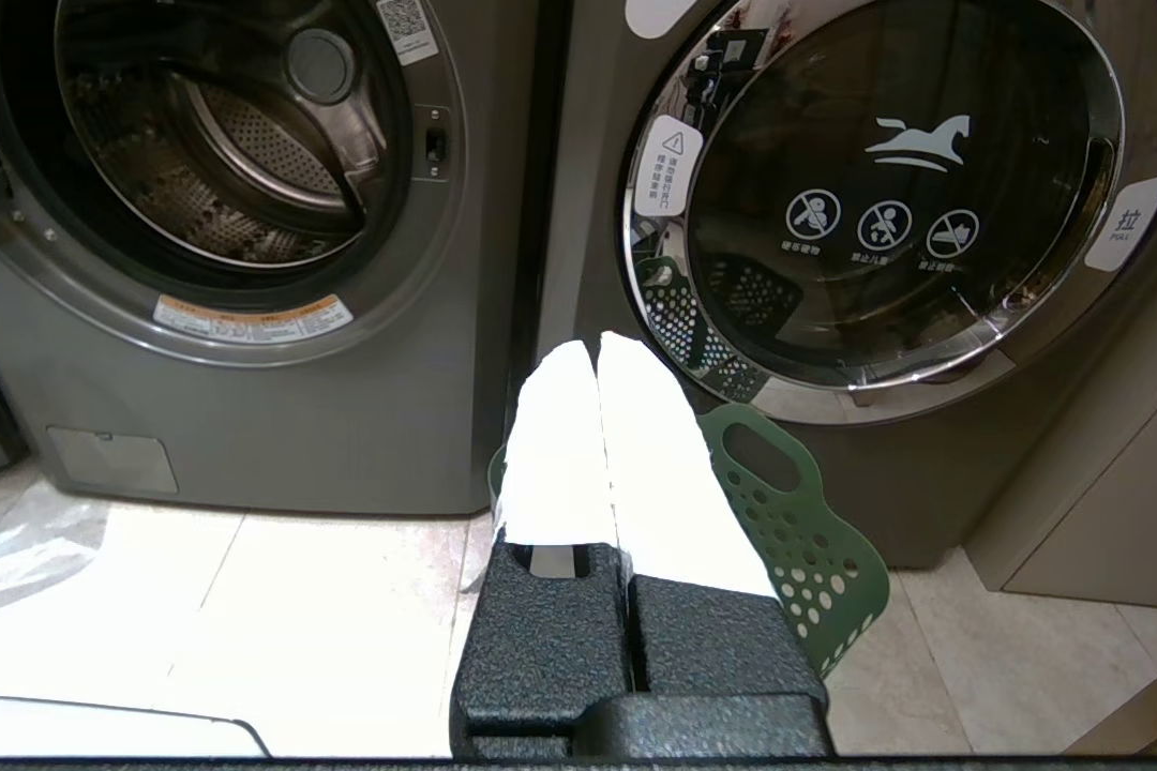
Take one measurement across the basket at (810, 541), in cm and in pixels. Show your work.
Actual size ≈ 26.7 cm
Opposite edges: (741, 405), (858, 635)
Size in the image = √((858 - 741)² + (635 - 405)²) = 258 px
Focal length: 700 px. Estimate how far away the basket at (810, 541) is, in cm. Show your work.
Depth = focal length × actual size / size in the image = 700 × 26.7 / 258 = 72.4 cm
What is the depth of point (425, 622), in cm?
94.6
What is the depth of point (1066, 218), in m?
0.720
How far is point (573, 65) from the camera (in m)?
0.664
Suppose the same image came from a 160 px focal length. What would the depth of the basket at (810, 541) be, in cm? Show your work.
Depth = focal length × actual size / size in the image = 160 × 26.7 / 258 = 16.6 cm
